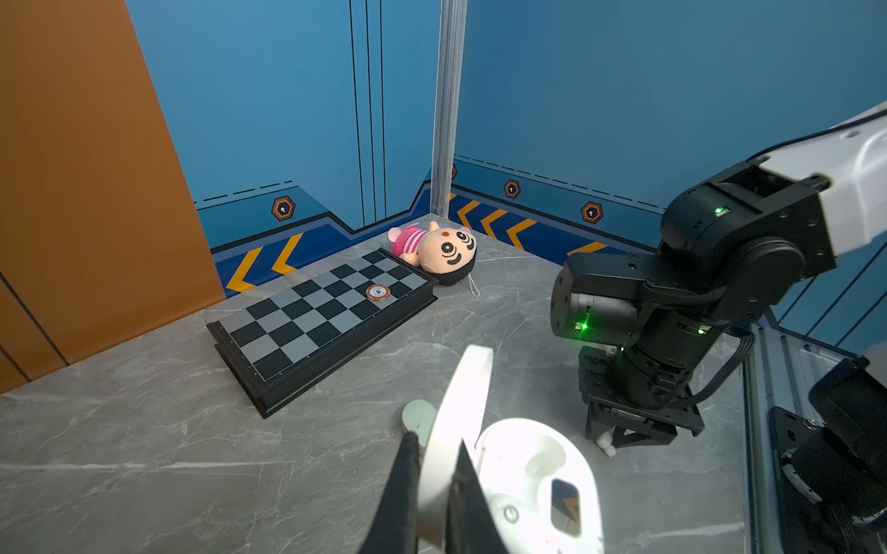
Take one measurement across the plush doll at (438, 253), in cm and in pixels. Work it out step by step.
Real size ≈ 17.2 cm
Endpoints: (392, 245), (474, 259)
Apparent size = √((474 - 392)² + (259 - 245)²) = 83 px
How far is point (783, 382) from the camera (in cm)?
46.4
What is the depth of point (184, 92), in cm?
42.6
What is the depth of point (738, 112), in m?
0.497
